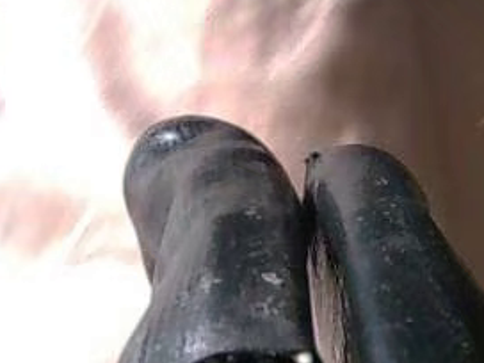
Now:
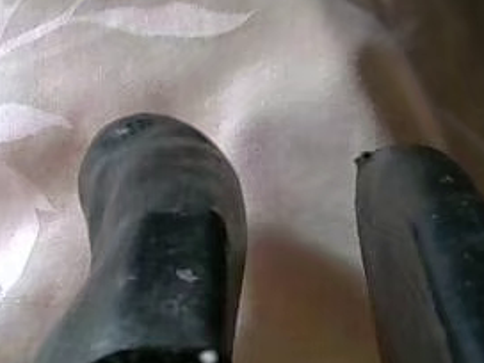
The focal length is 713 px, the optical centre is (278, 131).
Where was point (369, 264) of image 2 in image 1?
on the gripper
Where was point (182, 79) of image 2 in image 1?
hidden
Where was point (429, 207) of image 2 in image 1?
on the gripper
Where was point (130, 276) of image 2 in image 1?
on the gripper
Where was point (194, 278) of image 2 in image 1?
on the gripper
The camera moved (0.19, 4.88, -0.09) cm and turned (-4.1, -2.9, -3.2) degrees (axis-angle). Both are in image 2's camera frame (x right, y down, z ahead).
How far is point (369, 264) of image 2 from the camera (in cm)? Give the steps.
In image 1: it moves with the camera, so can't triangulate
Depth ≈ 9.1 cm
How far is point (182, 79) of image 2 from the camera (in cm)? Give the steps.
In image 1: hidden, so can't triangulate
Depth ≈ 16.1 cm
